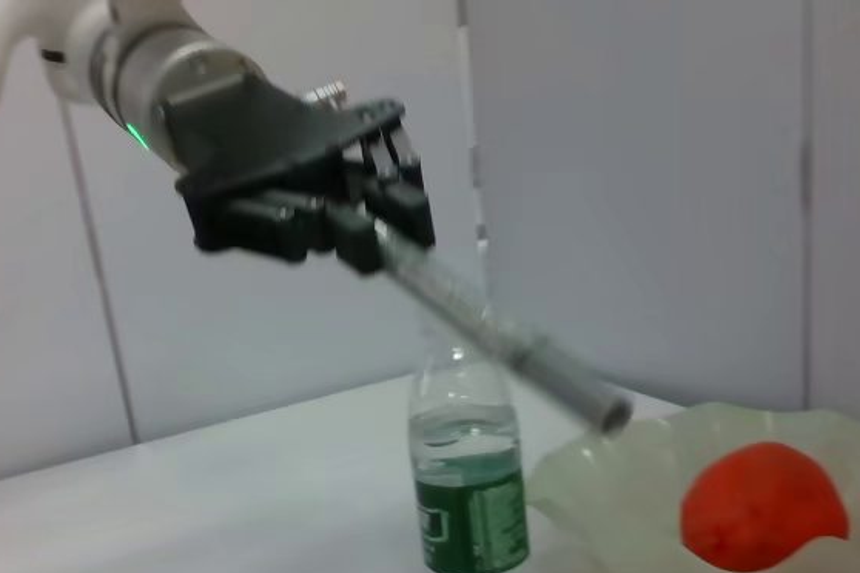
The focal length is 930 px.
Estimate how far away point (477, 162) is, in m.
1.009
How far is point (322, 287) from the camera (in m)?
0.959
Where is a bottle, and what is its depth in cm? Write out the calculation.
Pixel: (464, 447)
Endpoints: (415, 476), (520, 467)
Size in the image = sqrt((520 - 415)^2 + (476 - 467)^2) = 105 px
Actual size ≈ 5.5 cm
Depth = focal length * actual size / size in the image = 930 * 5.5 / 105 = 48.7 cm
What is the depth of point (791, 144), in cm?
66.7
